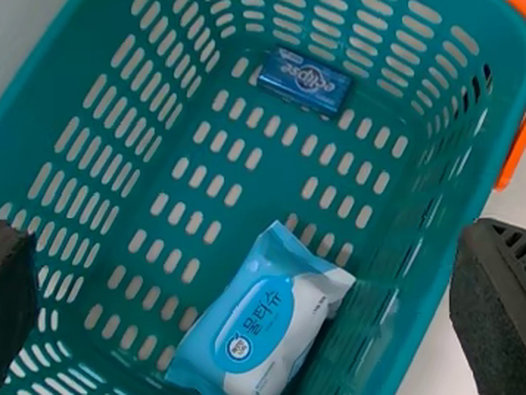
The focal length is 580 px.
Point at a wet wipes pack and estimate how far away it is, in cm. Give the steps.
Location: (261, 326)
Edges: (217, 299), (304, 362)
Size in pixels = sqrt((304 - 217)^2 + (362 - 299)^2) = 107 px
Actual size ≈ 8.2 cm
Depth = focal length * actual size / size in pixels = 580 * 8.2 / 107 = 44.4 cm
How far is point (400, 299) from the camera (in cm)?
32.6
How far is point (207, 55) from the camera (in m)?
0.496
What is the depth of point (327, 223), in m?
0.502
